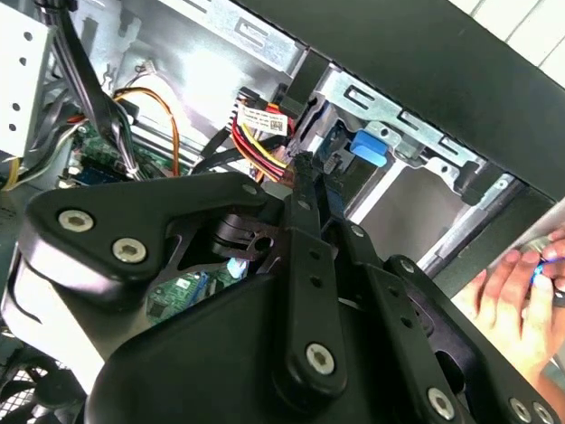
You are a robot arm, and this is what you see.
| pixel (38,381)/pixel (336,64) closer to camera | pixel (336,64) |
| pixel (235,245)/pixel (336,127) closer to camera | pixel (235,245) |
| pixel (70,146)/pixel (263,206) closer to camera | pixel (263,206) |
| camera range to pixel (175,134) | 29.0 cm |
